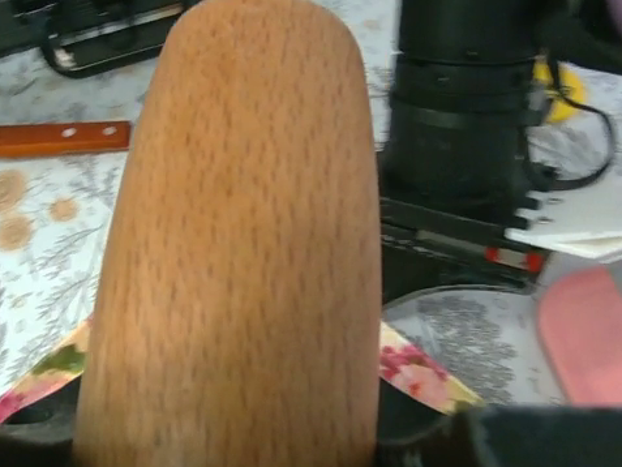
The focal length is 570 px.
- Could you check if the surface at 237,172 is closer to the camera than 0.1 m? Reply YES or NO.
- YES
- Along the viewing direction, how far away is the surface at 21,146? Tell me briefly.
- Looks like 0.393 m.
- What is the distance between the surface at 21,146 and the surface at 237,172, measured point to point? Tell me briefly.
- ~0.396 m
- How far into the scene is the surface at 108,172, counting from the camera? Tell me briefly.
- Around 0.399 m.
